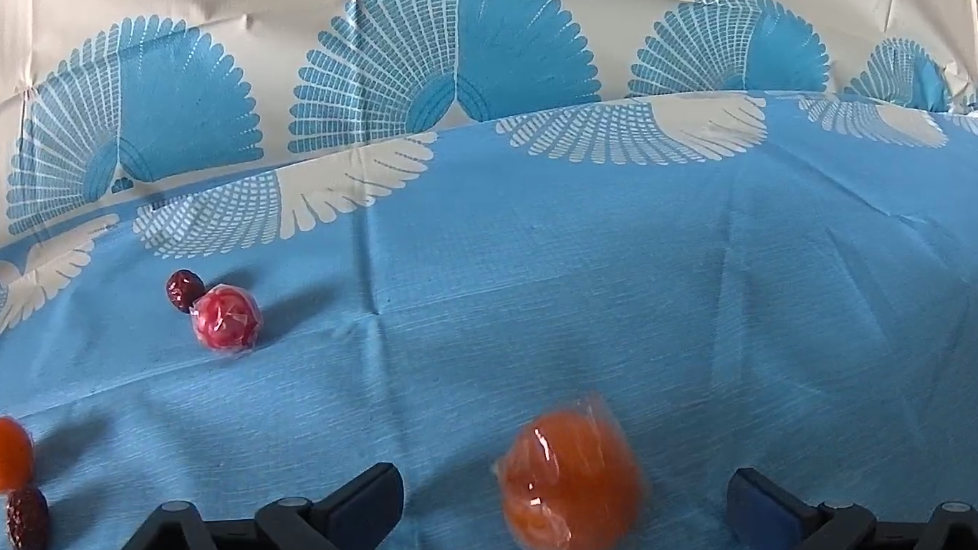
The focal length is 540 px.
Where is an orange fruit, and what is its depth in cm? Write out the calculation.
Pixel: (568, 475)
Edges: (504, 513), (635, 461)
Span in the image = √((635 - 504)² + (513 - 461)²) = 141 px
Actual span ≈ 3.2 cm
Distance from the camera = focal length × actual span / span in the image = 540 × 3.2 / 141 = 12.3 cm
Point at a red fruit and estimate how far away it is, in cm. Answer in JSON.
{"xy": [226, 317], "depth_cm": 19.7}
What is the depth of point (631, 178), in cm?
32.9
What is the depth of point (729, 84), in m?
0.479
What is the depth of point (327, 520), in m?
0.093
